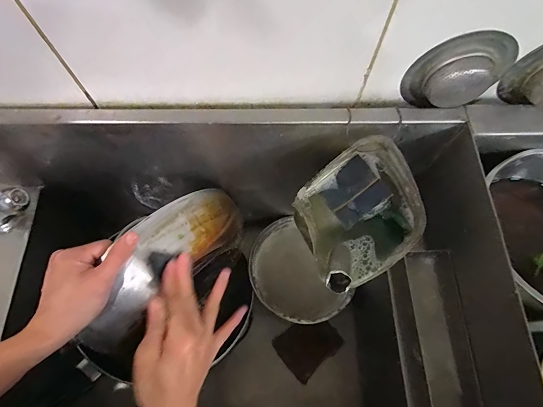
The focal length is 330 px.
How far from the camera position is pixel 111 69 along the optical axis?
0.33 m

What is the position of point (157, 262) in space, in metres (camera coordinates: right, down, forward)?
(-0.125, 0.065, 0.365)

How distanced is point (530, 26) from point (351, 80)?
0.17 m

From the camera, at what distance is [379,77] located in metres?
0.36

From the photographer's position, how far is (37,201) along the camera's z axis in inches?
19.27

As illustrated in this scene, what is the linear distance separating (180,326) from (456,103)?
383 mm

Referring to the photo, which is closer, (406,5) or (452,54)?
(406,5)

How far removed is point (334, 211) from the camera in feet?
1.34

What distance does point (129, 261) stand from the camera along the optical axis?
36.2cm

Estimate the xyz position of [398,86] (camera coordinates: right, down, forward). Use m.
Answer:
(0.141, -0.130, 0.370)

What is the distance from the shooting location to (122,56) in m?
0.32

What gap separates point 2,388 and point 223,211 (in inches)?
11.09

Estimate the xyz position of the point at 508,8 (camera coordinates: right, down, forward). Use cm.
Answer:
(21.0, -17.3, 29.4)

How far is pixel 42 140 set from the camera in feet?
1.29

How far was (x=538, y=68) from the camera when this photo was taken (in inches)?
13.62

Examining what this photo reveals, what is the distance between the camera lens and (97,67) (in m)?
0.33

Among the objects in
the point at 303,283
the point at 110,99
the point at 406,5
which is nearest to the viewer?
the point at 406,5

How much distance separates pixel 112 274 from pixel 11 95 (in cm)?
24.2

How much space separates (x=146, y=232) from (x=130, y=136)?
113mm

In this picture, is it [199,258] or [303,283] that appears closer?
[199,258]

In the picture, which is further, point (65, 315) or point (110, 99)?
point (110, 99)

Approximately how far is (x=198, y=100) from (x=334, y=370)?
50.1 cm

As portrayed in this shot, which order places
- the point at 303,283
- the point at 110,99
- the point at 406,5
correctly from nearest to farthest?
the point at 406,5
the point at 110,99
the point at 303,283
